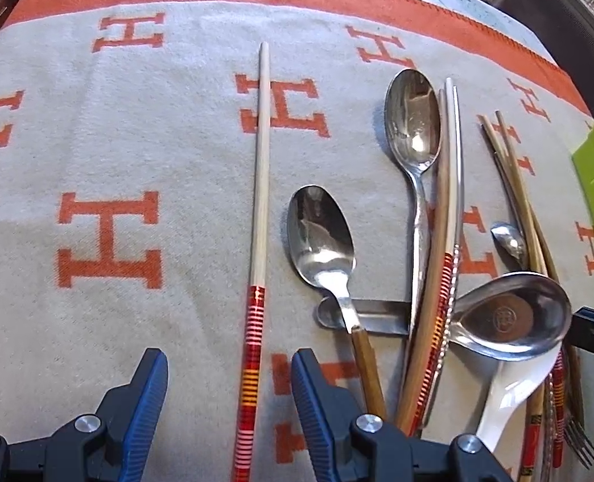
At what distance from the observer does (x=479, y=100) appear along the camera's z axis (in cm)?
23.4

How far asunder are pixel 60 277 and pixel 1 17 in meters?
0.40

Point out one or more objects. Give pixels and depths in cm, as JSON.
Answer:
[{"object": "grey-and-orange cloth", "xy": [103, 144], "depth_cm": 14.6}, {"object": "lone chopstick", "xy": [254, 269], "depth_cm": 14.0}, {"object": "steel spoon", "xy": [322, 240], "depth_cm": 14.5}, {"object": "longer spoon", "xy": [413, 127], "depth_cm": 17.6}, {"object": "wide steel ladle", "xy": [510, 317], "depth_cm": 14.3}]

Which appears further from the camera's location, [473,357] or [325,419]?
[473,357]

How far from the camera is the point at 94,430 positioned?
0.208 ft

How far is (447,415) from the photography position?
0.14 m

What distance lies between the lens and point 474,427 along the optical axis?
0.14 m

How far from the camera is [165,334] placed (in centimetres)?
12.4

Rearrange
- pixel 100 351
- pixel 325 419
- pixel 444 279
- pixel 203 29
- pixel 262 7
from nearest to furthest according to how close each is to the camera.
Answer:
pixel 325 419
pixel 100 351
pixel 444 279
pixel 203 29
pixel 262 7

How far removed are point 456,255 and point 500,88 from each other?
203 millimetres

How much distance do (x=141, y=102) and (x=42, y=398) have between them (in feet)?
0.49

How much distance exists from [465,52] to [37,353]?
1.232ft

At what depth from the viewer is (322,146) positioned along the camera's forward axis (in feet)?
0.57

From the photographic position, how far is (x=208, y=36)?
189mm

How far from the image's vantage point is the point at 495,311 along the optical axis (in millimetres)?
146

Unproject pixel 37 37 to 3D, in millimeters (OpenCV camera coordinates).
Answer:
(-171, -150, 164)

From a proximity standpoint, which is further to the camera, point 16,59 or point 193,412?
point 16,59

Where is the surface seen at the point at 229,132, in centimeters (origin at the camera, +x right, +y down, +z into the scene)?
(-3.2, -5.4, 16.4)
